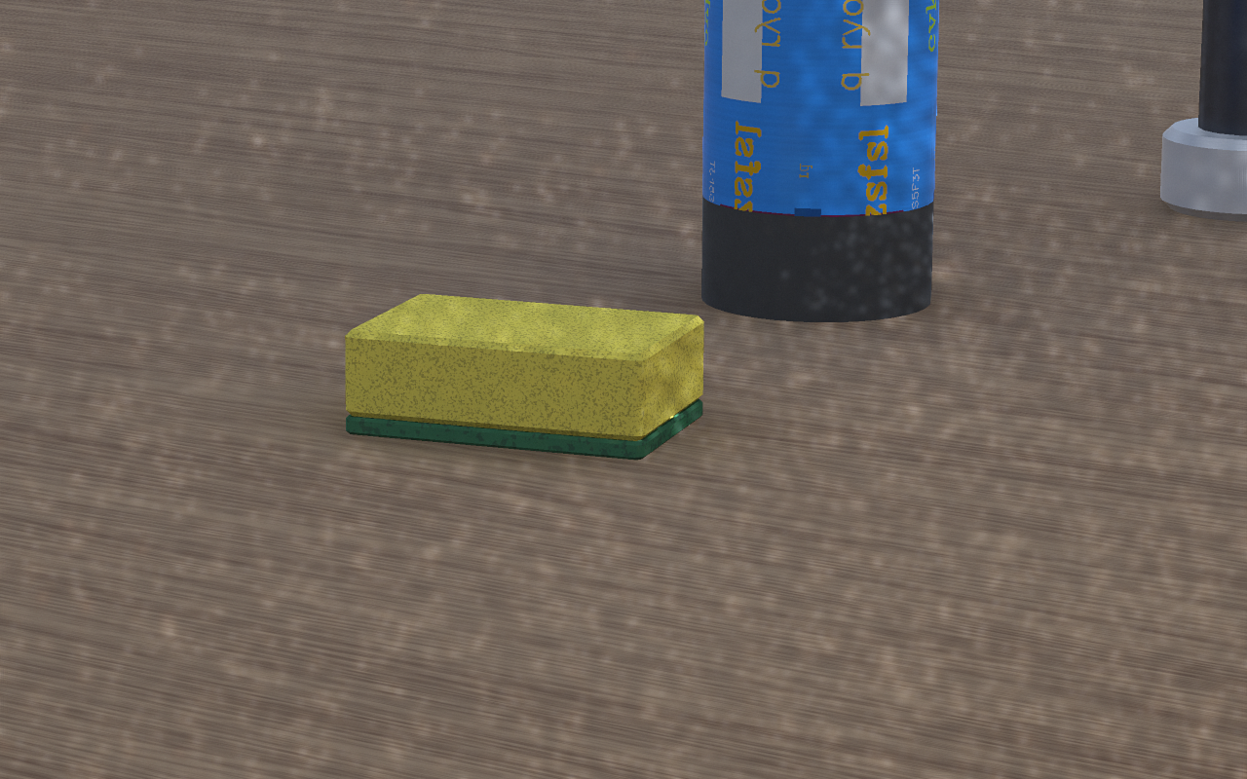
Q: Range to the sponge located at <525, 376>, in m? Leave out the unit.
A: 1.28
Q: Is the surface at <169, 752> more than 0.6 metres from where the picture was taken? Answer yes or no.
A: Yes
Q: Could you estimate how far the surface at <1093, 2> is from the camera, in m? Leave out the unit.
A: 2.39
